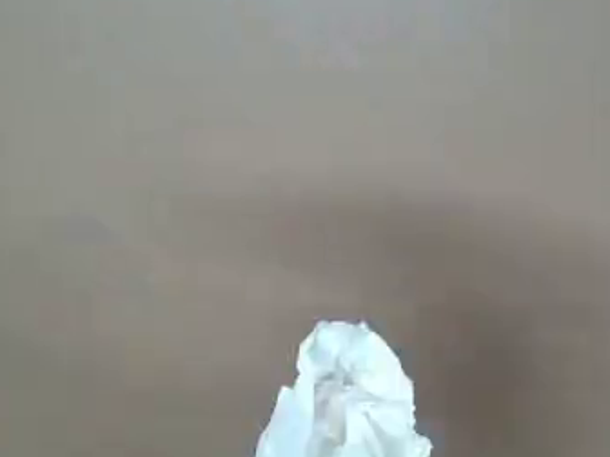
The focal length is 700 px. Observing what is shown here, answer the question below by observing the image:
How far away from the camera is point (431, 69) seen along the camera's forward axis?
318 mm

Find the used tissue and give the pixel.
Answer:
[336, 436]

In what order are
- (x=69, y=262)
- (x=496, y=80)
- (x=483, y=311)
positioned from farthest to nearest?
(x=69, y=262) → (x=483, y=311) → (x=496, y=80)

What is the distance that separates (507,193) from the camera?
32.4 centimetres

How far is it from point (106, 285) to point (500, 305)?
0.195 m

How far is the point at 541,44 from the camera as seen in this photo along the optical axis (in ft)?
1.017

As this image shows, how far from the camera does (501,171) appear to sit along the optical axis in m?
0.322

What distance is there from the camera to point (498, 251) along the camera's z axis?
12.95 inches

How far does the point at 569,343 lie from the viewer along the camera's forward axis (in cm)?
33.3

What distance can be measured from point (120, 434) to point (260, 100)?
190 millimetres

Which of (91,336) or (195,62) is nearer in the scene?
(195,62)

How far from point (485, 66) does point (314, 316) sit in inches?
5.56

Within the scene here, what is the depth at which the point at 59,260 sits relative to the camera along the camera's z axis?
358 mm

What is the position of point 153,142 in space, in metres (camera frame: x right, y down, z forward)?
(-0.070, -0.039, 0.341)

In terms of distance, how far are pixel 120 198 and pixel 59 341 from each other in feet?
0.275

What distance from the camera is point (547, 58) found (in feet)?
1.019

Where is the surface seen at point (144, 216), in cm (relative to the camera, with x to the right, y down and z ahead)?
(-7.7, -0.5, 34.8)
